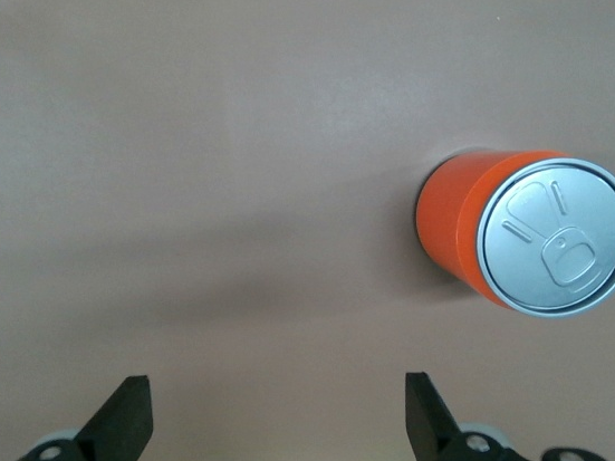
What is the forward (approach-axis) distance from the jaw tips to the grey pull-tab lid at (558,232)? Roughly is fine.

About 270 mm

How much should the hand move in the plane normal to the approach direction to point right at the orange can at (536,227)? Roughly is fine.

Right 243 mm, then up 24 mm

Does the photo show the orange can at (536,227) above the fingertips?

Yes

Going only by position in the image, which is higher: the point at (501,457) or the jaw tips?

The jaw tips

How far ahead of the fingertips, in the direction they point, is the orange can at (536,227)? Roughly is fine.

About 270 mm

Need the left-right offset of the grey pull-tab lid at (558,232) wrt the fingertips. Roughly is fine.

Right 266 mm

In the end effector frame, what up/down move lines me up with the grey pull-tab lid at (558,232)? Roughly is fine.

Up 18 mm

